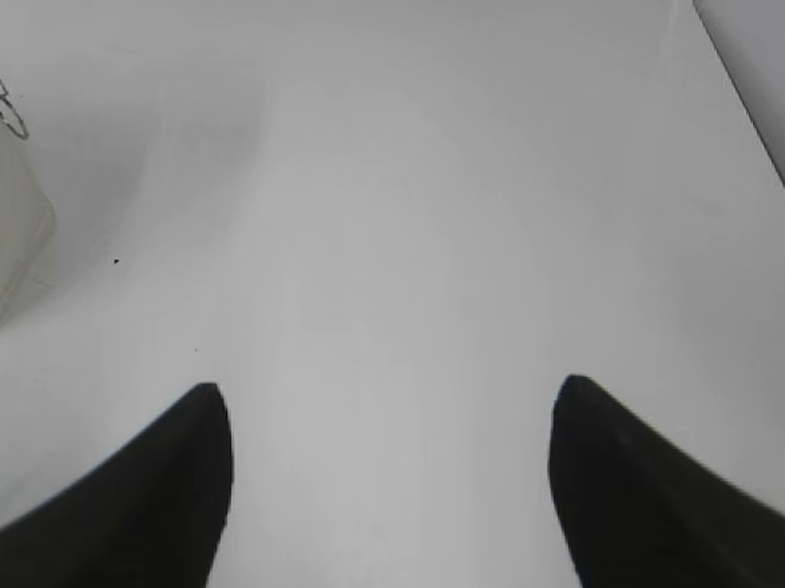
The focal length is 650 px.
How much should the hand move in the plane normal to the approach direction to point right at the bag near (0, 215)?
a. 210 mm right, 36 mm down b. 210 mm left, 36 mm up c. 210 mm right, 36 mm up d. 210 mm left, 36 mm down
d
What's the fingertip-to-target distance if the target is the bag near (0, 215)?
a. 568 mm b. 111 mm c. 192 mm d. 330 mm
d
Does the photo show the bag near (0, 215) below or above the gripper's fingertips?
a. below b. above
b
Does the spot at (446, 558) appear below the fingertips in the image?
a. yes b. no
a
